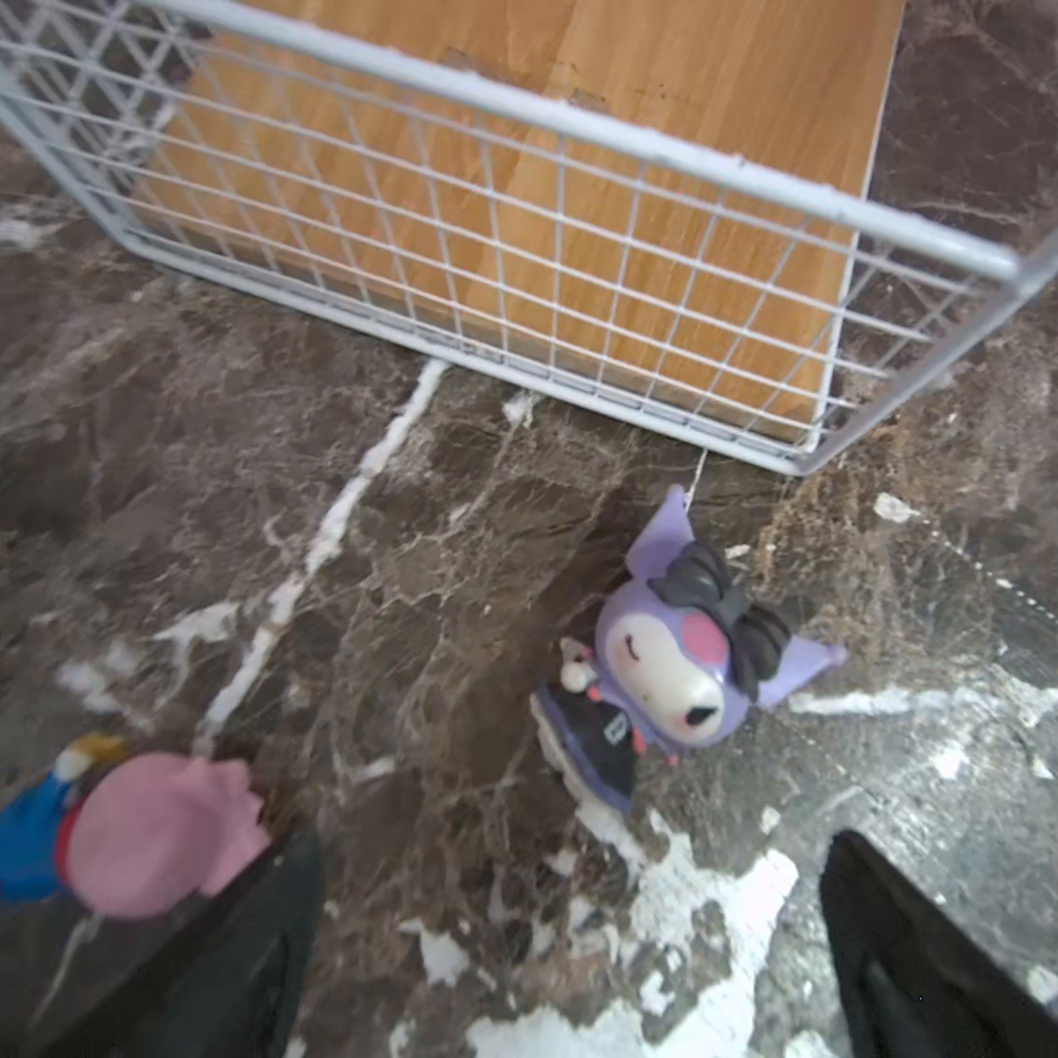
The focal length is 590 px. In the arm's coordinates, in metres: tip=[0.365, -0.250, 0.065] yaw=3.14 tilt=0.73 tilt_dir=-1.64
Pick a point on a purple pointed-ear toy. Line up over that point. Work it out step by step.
Purple pointed-ear toy: at (677, 668)
Spot straight below the gripper: (558, 805)
Gap right in the image ≈ 0.023 m
Gap up in the image ≈ 0.028 m
Image right, in the arm's axes = (cos(yaw), sin(yaw)) = (cos(3.14), sin(3.14)) = (-1.000, 0.002)
Image up, in the arm's axes = (-sin(yaw), cos(yaw)) = (-0.002, -1.000)
Move = gap right × image right + gap up × image up = 0.023 × (-1.000, 0.002) + 0.028 × (-0.002, -1.000) = (-0.023, -0.028) m
New position = tip + move = (0.365, -0.250) + (-0.023, -0.028) = (0.342, -0.278) m
Length of the move = √((-0.023)² + (-0.028)²) = 0.036 m
Lined up before moving (within 0.02 m)? 0.036 ≥ 0.02, so no
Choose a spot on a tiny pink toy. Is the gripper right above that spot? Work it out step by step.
Tiny pink toy: at (154, 833)
Spot straight below the gripper: (558, 805)
Gap right in the image ≈ -0.081 m
Gap up in the image ≈ -0.001 m
Image right, in the arm's axes = (cos(yaw), sin(yaw)) = (cos(3.14), sin(3.14)) = (-1.000, 0.002)
Image up, in the arm's axes = (-sin(yaw), cos(yaw)) = (-0.002, -1.000)
Move = gap right × image right + gap up × image up = -0.081 × (-1.000, 0.002) + (-0.001) × (-0.002, -1.000) = (0.081, 0.001) m
New position = tip + move = (0.365, -0.250) + (0.081, 0.001) = (0.446, -0.249) m
Length of the move = √(0.081² + 0.001²) = 0.081 m
Lined up (within 0.02 m)? 0.081 ≥ 0.02, so no
